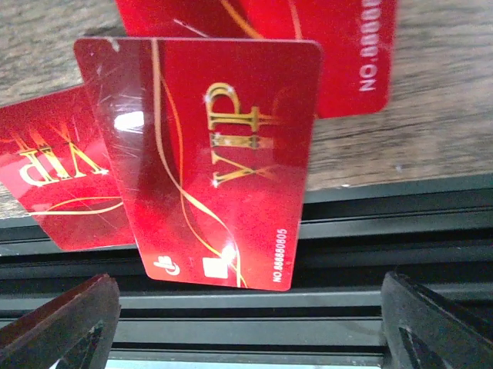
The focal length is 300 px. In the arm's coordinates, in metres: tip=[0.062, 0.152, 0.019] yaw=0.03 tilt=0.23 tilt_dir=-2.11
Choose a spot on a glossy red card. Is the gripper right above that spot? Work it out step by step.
Glossy red card: at (55, 171)
Spot straight below the gripper: (253, 266)
Gap right in the picture ≈ -0.060 m
Gap up in the picture ≈ 0.035 m
Picture right, in the arm's axes = (cos(yaw), sin(yaw)) = (cos(0.03), sin(0.03)) = (1.000, 0.030)
Picture up, in the arm's axes = (-sin(yaw), cos(yaw)) = (-0.030, 1.000)
Move = gap right * picture right + gap up * picture up = -0.060 * (1.000, 0.030) + 0.035 * (-0.030, 1.000) = (-0.061, 0.033) m
Target = tip + move = (0.062, 0.152) + (-0.061, 0.033) = (0.001, 0.185) m
Distance to move = sqrt((-0.061)^2 + 0.033^2) = 0.069 m
Lined up (within 0.02 m)? 0.069 >= 0.02, so no
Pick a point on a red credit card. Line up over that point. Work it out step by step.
Red credit card: at (208, 123)
Spot straight below the gripper: (253, 266)
Gap right in the picture ≈ -0.011 m
Gap up in the picture ≈ 0.052 m
Picture right, in the arm's axes = (cos(yaw), sin(yaw)) = (cos(0.03), sin(0.03)) = (1.000, 0.030)
Picture up, in the arm's axes = (-sin(yaw), cos(yaw)) = (-0.030, 1.000)
Move = gap right * picture right + gap up * picture up = -0.011 * (1.000, 0.030) + 0.052 * (-0.030, 1.000) = (-0.013, 0.052) m
Target = tip + move = (0.062, 0.152) + (-0.013, 0.052) = (0.049, 0.204) m
Distance to move = sqrt((-0.013)^2 + 0.052^2) = 0.054 m
Already lined up (within 0.02 m)? 0.054 >= 0.02, so no
